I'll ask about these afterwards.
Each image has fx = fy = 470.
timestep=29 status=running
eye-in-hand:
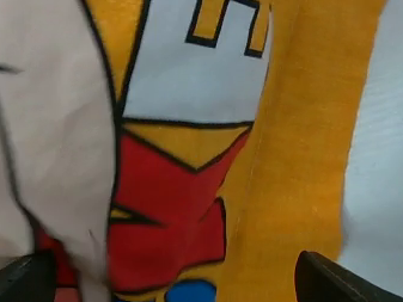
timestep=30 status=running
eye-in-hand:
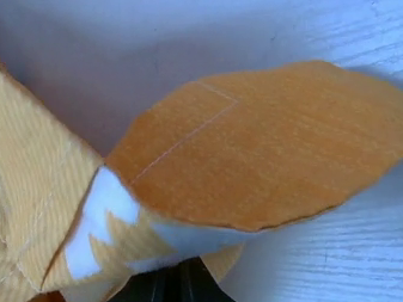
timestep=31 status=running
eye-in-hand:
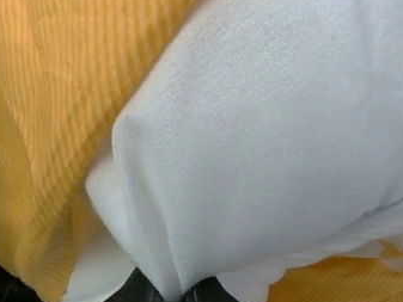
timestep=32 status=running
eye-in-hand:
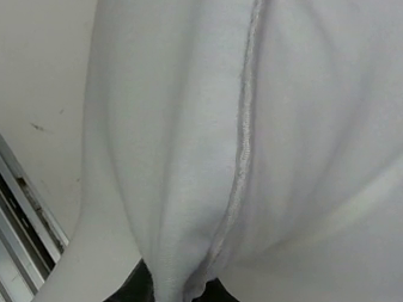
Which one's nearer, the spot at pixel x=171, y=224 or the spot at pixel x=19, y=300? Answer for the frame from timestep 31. The spot at pixel x=171, y=224
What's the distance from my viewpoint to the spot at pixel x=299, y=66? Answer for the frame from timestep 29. 19.5cm
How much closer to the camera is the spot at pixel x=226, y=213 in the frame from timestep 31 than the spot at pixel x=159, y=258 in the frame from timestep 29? 2.9cm
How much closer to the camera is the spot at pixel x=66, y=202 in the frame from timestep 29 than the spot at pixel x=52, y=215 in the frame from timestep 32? 31.8cm
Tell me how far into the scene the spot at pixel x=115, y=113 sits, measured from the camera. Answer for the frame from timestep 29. 12.4cm
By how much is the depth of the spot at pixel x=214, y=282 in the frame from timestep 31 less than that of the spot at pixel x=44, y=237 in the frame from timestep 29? 2.0cm
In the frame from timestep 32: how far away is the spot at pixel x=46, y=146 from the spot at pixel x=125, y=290 38.0cm
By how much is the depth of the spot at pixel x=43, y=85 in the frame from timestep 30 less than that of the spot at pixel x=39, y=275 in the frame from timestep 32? 14.3cm
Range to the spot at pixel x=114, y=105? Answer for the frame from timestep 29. 12.4cm
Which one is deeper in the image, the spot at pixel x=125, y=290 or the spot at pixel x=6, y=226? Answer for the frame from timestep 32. The spot at pixel x=6, y=226
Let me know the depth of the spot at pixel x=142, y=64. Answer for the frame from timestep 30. 24.7cm
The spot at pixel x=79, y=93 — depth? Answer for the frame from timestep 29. 12.0cm
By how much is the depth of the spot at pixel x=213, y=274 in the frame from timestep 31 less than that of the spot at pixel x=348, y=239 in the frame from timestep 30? 8.4cm
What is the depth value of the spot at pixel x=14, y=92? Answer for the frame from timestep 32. 47.4cm
